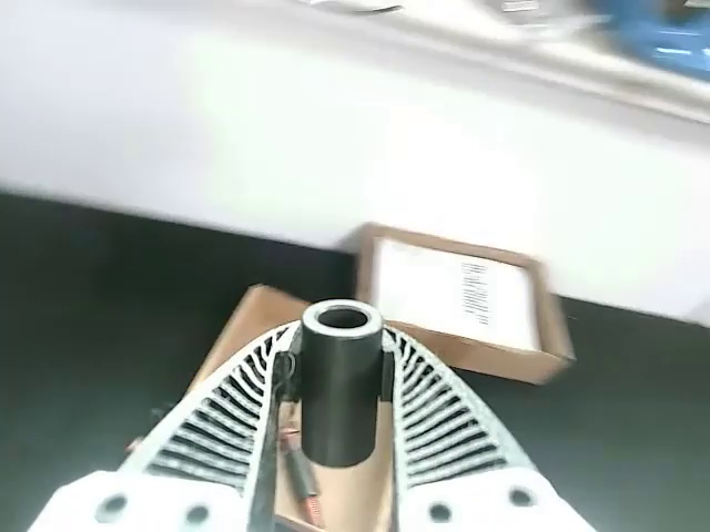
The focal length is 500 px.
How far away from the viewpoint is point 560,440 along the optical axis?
1.460 ft

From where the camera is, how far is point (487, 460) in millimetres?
85

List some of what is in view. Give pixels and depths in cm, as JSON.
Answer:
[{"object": "cardboard box", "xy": [246, 316], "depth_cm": 42.2}, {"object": "black sleeve", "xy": [341, 388], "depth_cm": 11.9}]

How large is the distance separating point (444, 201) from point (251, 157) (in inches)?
7.15

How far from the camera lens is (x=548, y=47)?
310 mm

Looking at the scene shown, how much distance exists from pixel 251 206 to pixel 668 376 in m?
0.460

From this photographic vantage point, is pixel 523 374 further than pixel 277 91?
Yes

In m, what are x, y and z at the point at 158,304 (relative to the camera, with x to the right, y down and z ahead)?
(-0.186, 0.034, 0.449)

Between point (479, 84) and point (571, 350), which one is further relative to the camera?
point (571, 350)

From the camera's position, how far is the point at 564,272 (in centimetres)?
54.1

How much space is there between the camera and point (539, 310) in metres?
0.477

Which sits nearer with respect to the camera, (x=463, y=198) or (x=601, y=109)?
(x=601, y=109)

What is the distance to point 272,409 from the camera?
9.8 centimetres

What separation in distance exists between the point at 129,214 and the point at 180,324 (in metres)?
0.144

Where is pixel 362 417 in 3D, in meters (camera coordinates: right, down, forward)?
(-0.001, 0.038, 0.127)

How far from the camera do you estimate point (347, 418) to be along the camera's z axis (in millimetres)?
126

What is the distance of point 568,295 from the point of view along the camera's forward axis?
1.854ft

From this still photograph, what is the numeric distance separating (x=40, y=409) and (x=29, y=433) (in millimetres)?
19
